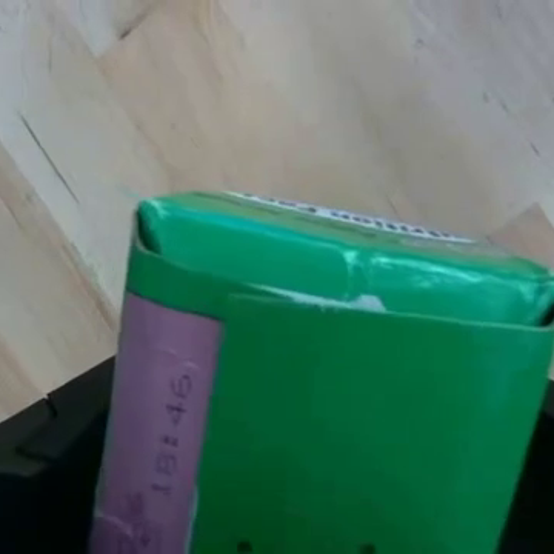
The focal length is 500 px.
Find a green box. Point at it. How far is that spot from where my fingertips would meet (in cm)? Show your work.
Where the fingertips would meet: pixel (305, 363), depth ≈ 10.9 cm
Green box: pixel (339, 383), depth ≈ 5.4 cm
Ahead = object depth - fingertip depth = 5.4 - 10.9 = -5.5 cm
Right of the fingertips ≈ -0.2 cm
Down from the fingertips ≈ -0.7 cm
Distance = √(ahead² + right² + down²) = √((-5.5)² + (-0.2)² + (-0.7)²) = 5.5 cm
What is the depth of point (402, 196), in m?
0.16
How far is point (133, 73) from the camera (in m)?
0.17
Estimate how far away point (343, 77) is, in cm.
15.9
